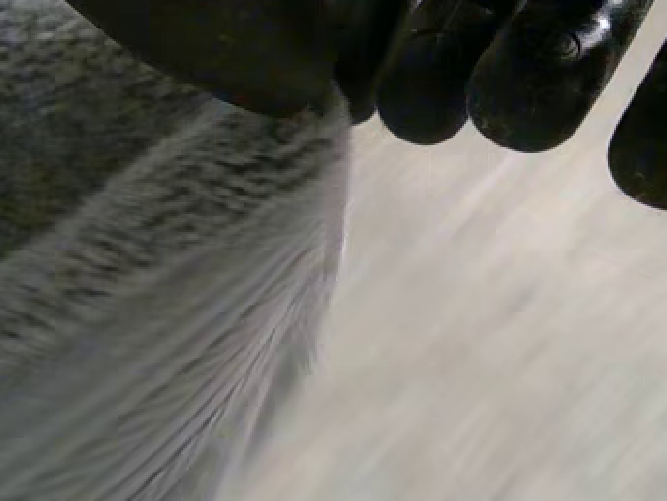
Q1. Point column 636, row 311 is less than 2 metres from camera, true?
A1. yes

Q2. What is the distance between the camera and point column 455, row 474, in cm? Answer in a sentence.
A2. From the lens, point column 455, row 474 is about 60.8 centimetres away.

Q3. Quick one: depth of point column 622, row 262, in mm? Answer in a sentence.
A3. The distance between the lens and point column 622, row 262 is 717 millimetres.

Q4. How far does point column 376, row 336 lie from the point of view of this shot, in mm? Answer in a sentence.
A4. Point column 376, row 336 sits 659 millimetres from the camera.

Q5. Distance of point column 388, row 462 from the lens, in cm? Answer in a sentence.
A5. Point column 388, row 462 sits 60.9 centimetres from the camera.

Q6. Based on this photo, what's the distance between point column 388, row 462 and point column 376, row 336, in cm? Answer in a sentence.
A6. The direct distance between point column 388, row 462 and point column 376, row 336 works out to 10.5 centimetres.

